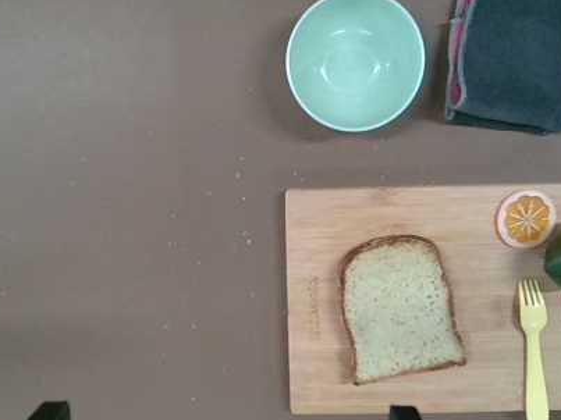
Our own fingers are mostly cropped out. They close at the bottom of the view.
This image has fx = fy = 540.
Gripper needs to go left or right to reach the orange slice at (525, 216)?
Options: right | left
right
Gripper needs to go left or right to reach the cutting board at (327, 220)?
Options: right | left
right
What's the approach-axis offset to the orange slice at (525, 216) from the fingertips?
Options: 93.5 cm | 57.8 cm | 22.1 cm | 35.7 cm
35.7 cm
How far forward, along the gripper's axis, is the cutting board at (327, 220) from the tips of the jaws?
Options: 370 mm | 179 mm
370 mm
